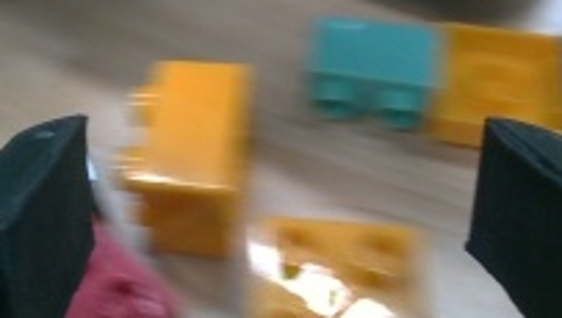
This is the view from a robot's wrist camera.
estimated 3D distance, the spot at pixel (264,128) to the spot at pixel (76,23):
2.7 inches
real distance the spot at pixel (530,255) to the spot at pixel (245,211):
2.8 inches
range to the spot at pixel (530,255):
3.3 inches
nearest to cam (the spot at pixel (245,211)|the spot at pixel (76,23)):
the spot at pixel (245,211)
measured depth of the spot at pixel (264,128):
6.1 inches
viewer distance to the spot at pixel (73,131):
3.3 inches
Euclidean distance the spot at pixel (222,128) to the spot at pixel (67,192):
1.9 inches
